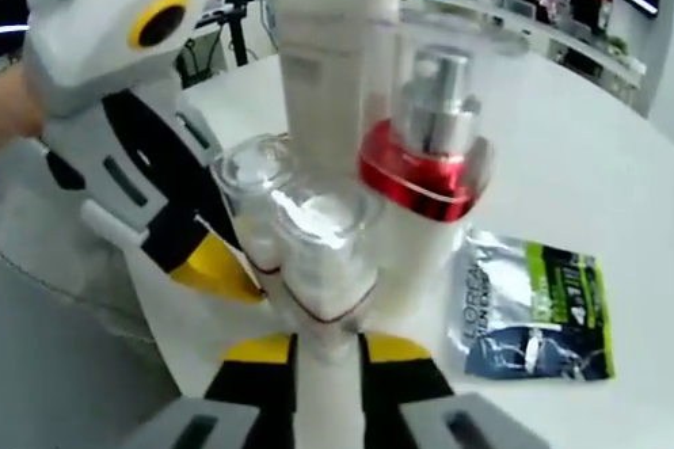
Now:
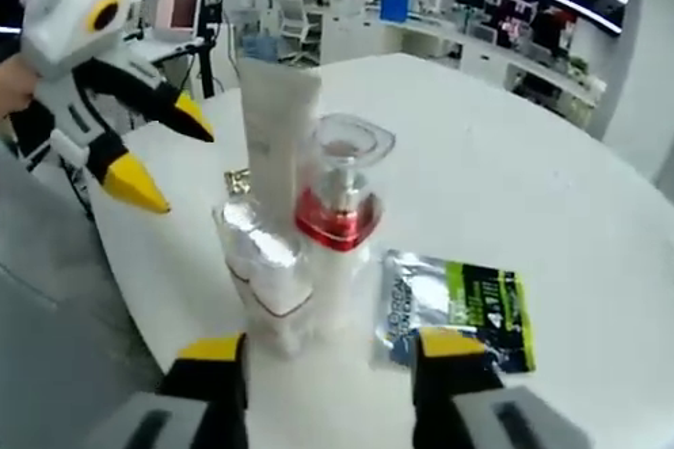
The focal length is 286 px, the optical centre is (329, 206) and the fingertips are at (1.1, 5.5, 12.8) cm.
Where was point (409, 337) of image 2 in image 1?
[487, 340]
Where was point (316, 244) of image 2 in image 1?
[394, 208]
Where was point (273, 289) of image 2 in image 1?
[319, 279]
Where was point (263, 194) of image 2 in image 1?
[307, 141]
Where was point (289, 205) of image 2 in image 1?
[353, 148]
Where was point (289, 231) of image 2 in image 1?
[349, 188]
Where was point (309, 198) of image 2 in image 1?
[387, 136]
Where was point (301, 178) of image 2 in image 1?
[373, 110]
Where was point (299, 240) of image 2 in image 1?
[364, 202]
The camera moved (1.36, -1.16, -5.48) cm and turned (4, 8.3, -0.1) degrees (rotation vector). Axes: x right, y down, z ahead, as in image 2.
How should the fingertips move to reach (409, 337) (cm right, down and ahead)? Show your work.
Same point in image 1: (487, 340)
Lens distortion: too large to triangulate
Depth by eye: about 20.9 cm
Right of the camera: about 6.5 cm
Down from the camera: about 10.8 cm
Offset = (right, down, depth) - fingertips = (6.5, 10.8, 20.9) - (1.1, 5.5, 12.8) = (5.4, 5.3, 8.1) cm
Between the fingers? no
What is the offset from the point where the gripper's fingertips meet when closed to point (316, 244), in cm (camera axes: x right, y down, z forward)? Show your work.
Same point in image 1: (394, 208)
Lens distortion: small
Without the rotation = (394, 208) rotated by (-4, -8.3, 0.1) degrees = (352, 228)
Parallax in x = 352 - 316 = 36 px
Pixels from centre = 352 - 329 = 23 px
Depth = (focal length * move right - pixels from centre * move ahead) / parallax = (286 * 1.36 - 23 * (-5.48)) / 36 = (388.96 - (-126.04)) / 36 = 515 / 36 = 14.3 cm
Right of the camera = (x - centre x) * depth / focal length = (316 - 329) * 14.3 / 286 = -0.7 cm
Down from the camera = (y - centre y) * depth / focal length = (244 - 206) * 14.3 / 286 = 1.9 cm
Offset = (right, down, depth) - fingertips = (-0.7, 1.9, 14.3) - (1.1, 5.5, 12.8) = (-1.8, -3.6, 1.5) cm
Between the fingers? no
